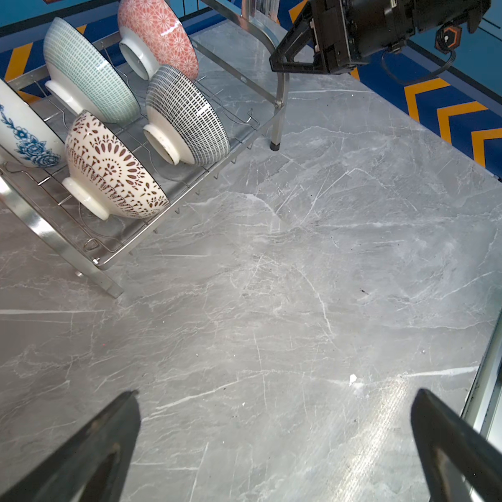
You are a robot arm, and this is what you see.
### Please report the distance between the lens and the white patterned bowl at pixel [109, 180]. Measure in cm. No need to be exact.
25

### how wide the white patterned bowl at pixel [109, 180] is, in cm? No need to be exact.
7

